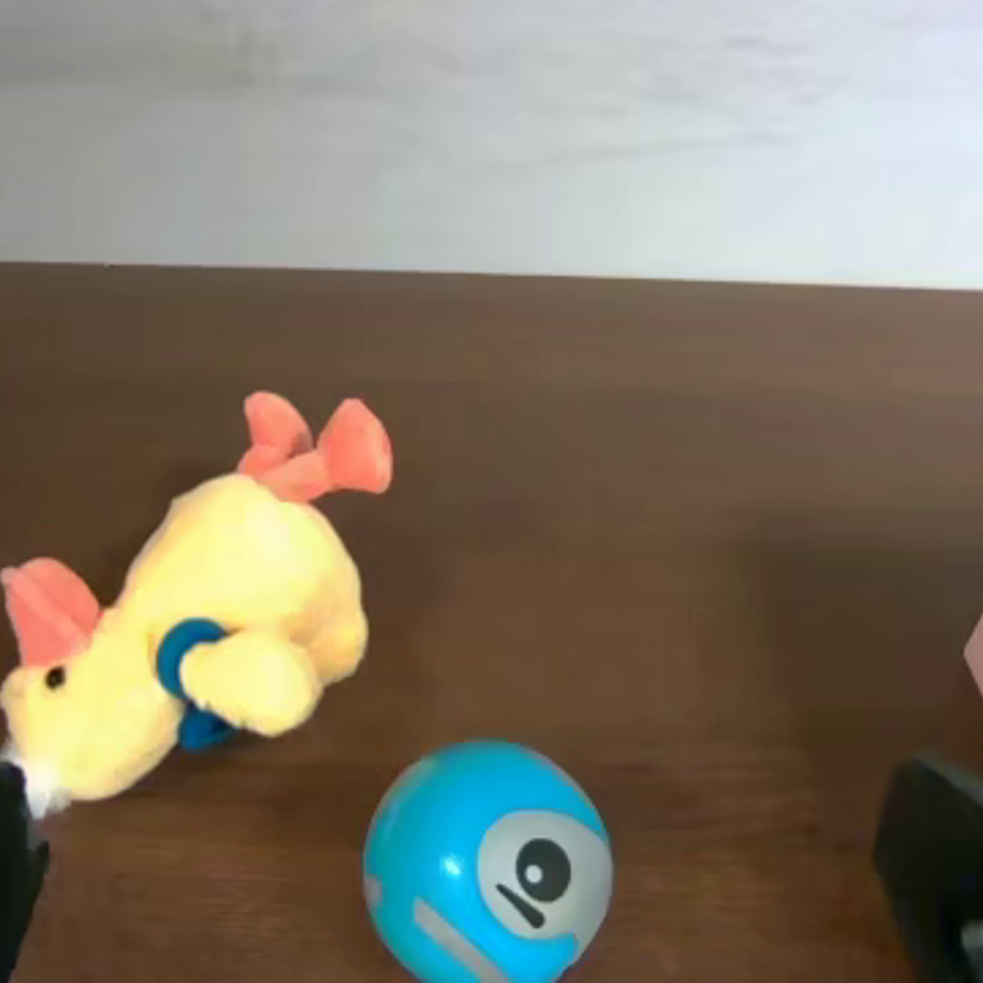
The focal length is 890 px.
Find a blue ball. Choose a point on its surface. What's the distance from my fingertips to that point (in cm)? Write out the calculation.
Where the fingertips would meet: at (458, 807), depth ≈ 9.5 cm
Blue ball: at (484, 869), depth ≈ 18.6 cm
Forward = object depth − fingertip depth = 18.6 − 9.5 = 9.1 cm
Right of the fingertips ≈ 0.5 cm
Down from the fingertips ≈ 4.6 cm
Straight-line distance = √(forward² + right² + down²) = √(9.1² + 0.5² + 4.6²) = 10.2 cm
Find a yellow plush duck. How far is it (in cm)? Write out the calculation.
Pixel: (219, 645)
Edges: (8, 749), (389, 479)
Apparent size = √((389 − 8)² + (749 − 479)²) = 467 px
Actual size ≈ 13.2 cm
Depth = focal length × actual size ÷ apparent size = 890 × 13.2 ÷ 467 = 25.2 cm
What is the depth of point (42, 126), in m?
0.562
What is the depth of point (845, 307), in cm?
56.6
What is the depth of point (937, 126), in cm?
53.6
